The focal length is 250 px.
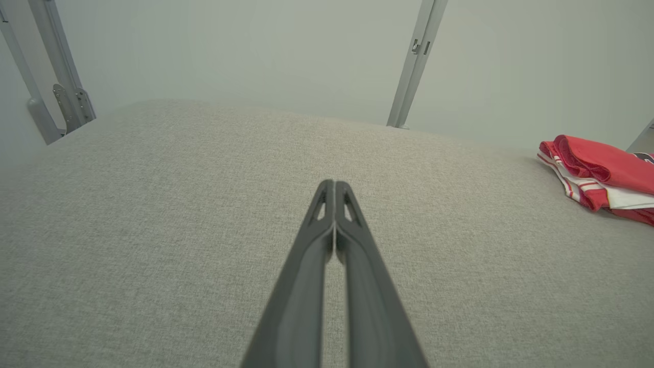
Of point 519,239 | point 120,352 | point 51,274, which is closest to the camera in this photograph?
point 120,352

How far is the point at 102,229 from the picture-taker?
0.21 metres

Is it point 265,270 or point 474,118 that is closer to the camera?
point 265,270

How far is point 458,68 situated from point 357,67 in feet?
0.97

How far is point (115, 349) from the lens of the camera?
149mm

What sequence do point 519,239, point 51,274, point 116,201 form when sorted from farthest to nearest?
point 519,239 → point 116,201 → point 51,274

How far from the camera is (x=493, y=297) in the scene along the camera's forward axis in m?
0.21

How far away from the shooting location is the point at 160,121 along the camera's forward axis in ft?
1.20

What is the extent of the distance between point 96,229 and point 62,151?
16.8cm

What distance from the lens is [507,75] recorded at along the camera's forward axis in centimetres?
72.7

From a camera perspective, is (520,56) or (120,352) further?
(520,56)

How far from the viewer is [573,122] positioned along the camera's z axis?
2.673 feet

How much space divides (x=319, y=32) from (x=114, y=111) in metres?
0.49

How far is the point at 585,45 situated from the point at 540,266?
846 mm

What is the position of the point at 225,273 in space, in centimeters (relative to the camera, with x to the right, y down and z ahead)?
(-7.8, 7.7, 19.4)

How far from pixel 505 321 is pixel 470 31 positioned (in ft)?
2.40

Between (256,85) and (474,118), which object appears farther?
(474,118)

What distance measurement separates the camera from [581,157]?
1.202ft

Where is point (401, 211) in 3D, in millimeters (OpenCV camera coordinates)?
(83, 39, 269)

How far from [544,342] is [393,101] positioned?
0.68m

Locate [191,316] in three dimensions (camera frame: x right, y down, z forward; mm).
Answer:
(-92, 98, 170)

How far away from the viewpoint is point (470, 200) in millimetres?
301

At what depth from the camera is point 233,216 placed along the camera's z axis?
235 millimetres
